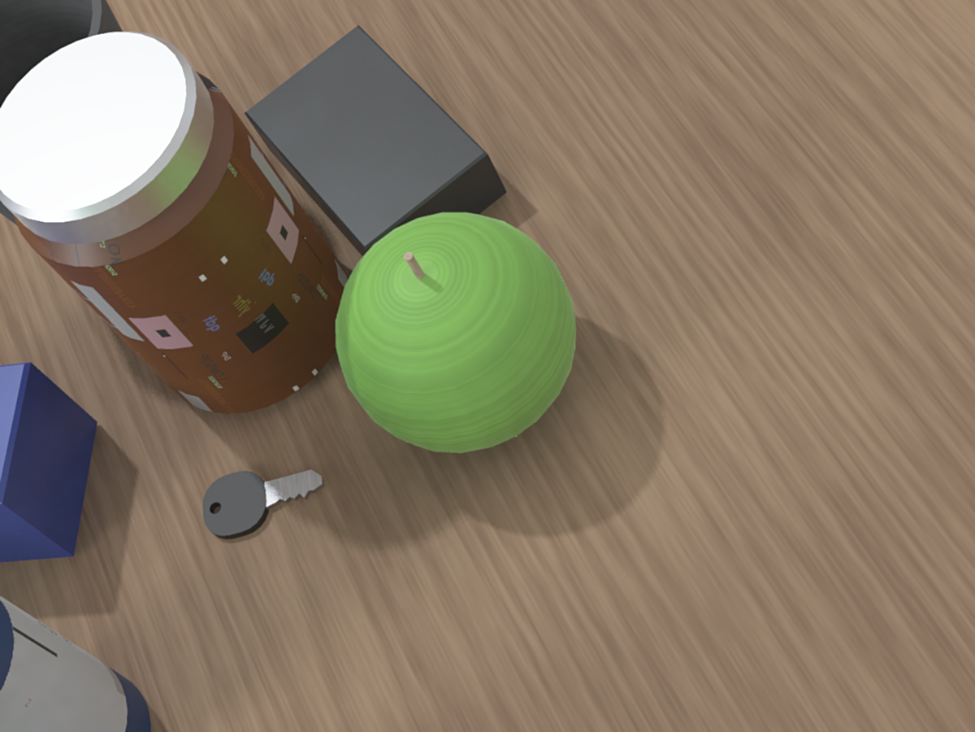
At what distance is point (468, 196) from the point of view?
0.515 m

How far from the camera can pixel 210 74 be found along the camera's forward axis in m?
0.592

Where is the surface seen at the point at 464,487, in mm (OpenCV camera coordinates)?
(-7, 36, 479)

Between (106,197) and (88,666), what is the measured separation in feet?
0.429

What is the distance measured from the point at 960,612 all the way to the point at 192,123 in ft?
0.781

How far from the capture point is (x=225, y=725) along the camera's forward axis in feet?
1.524

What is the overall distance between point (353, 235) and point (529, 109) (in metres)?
0.079

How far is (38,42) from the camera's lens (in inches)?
20.94

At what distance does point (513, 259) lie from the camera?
444mm

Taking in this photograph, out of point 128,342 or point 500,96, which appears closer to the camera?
point 128,342

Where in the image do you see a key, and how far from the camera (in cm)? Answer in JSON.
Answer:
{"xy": [252, 500], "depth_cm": 49.5}

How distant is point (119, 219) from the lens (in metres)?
0.422

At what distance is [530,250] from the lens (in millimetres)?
452

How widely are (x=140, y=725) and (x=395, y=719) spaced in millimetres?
76

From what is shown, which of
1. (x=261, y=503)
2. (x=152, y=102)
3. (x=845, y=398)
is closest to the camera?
(x=152, y=102)

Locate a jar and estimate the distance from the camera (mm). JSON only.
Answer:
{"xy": [170, 220], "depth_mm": 430}

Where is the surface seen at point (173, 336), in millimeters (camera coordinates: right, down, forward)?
(-91, -9, 466)

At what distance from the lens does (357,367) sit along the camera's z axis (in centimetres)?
44.8

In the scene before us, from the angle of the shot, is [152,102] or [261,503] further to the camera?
[261,503]
